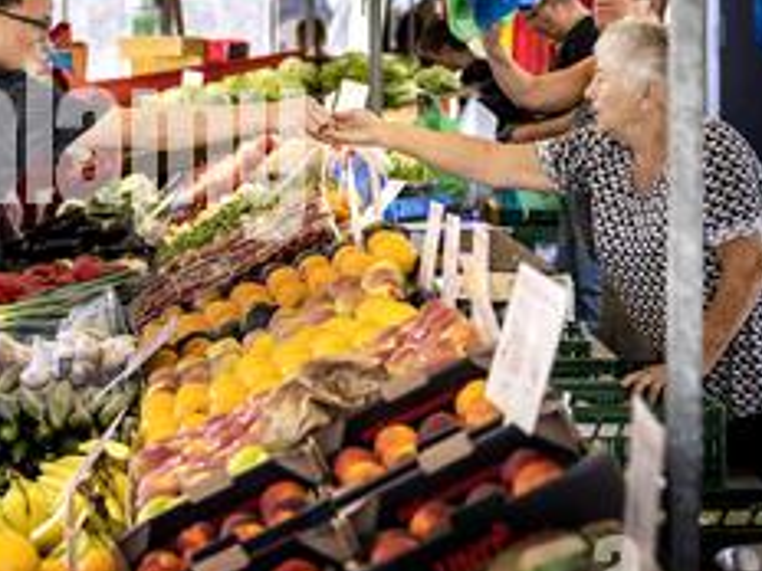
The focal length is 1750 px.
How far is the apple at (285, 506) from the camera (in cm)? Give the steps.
Edges: (259, 502), (311, 501)
Real size ≈ 7.8 cm
Apparent size = √((311 − 259)² + (502 − 501)²) = 52 px
Distance = focal length × real size / apparent size = 1750 × 7.8 / 52 = 262.5 cm
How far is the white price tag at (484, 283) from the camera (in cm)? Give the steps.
Edges: (475, 223), (486, 343)
Real size ≈ 22.0 cm
Apparent size = √((486 − 475)² + (343 − 223)²) = 121 px
Distance = focal length × real size / apparent size = 1750 × 22.0 / 121 = 318.2 cm
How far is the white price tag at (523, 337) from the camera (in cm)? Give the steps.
Edges: (547, 274), (506, 424)
Real size ≈ 21.5 cm
Apparent size = √((547 − 506)² + (424 − 274)²) = 156 px
Distance = focal length × real size / apparent size = 1750 × 21.5 / 156 = 241.2 cm
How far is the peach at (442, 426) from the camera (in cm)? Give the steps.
Edges: (418, 436), (459, 422)
Real size ≈ 6.7 cm
Apparent size = √((459 − 418)² + (436 − 422)²) = 43 px
Distance = focal length × real size / apparent size = 1750 × 6.7 / 43 = 272.7 cm
